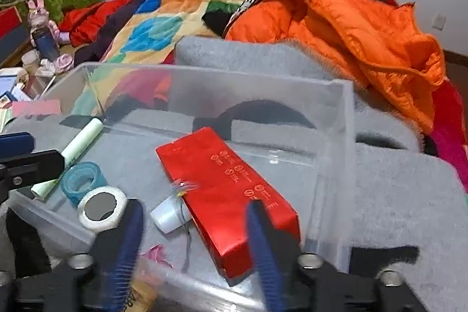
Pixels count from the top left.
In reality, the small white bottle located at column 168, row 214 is 2.6 cm wide.
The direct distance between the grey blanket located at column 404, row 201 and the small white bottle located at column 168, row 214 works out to 18.5 cm.
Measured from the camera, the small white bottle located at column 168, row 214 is 19.4 cm away.
